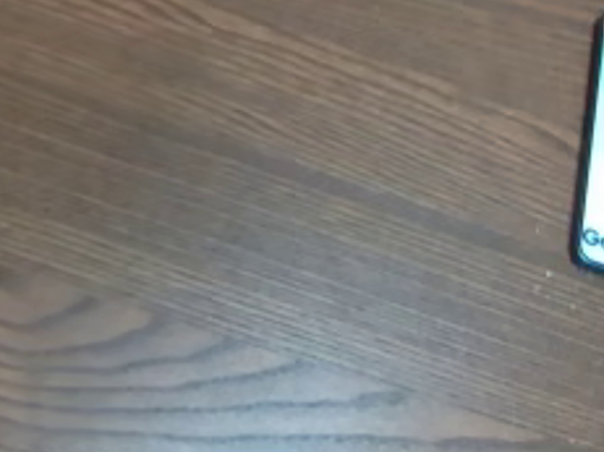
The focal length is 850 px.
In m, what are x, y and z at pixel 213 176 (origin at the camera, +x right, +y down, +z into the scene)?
(-0.041, -0.023, 0.393)

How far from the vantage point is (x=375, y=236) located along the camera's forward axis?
0.401 metres

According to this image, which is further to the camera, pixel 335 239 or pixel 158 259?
pixel 335 239

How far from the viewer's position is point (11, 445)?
1.084 feet

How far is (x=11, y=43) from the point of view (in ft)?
1.290

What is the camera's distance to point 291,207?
39.6 centimetres

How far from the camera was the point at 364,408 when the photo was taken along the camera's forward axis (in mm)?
369

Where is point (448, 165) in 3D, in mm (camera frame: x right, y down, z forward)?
(73, -30, 425)

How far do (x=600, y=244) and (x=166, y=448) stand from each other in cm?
23.1

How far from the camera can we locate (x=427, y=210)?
16.26 inches

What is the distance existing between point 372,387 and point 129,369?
10.6cm

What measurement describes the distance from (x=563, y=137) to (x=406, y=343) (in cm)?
14.8

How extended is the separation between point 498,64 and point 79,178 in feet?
0.745

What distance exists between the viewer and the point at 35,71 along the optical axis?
39.1cm

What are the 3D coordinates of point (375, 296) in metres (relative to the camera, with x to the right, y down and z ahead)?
(0.033, 0.033, 0.390)

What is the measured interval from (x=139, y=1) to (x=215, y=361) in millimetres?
182

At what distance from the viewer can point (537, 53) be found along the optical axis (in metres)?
0.464

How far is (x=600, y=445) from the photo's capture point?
0.389m

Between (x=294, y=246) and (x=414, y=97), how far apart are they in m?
0.106
